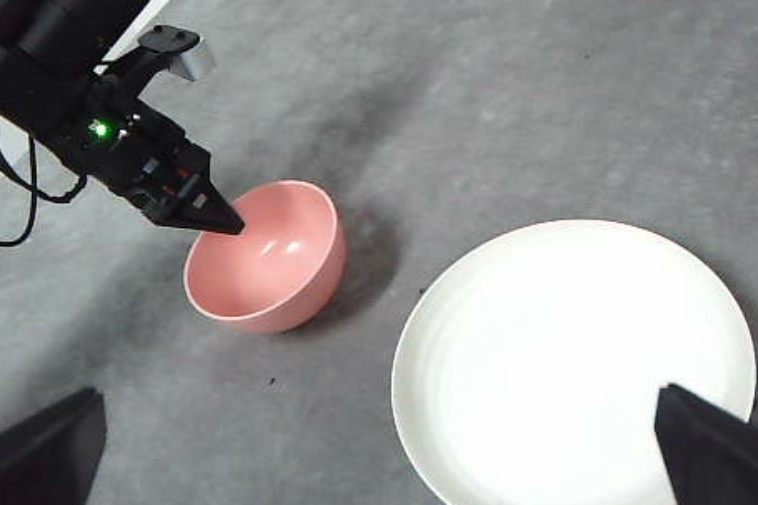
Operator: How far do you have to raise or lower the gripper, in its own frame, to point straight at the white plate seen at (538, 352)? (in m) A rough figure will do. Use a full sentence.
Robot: The up/down move of the end effector in its own frame that lines it up with the white plate seen at (538, 352) is 0.16 m down.
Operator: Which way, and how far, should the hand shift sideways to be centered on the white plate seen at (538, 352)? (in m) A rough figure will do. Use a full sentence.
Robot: Measured left/right from the fingertips, the white plate sits 0.10 m to the right.
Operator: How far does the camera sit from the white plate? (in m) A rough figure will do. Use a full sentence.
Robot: The white plate is at a depth of 0.46 m.
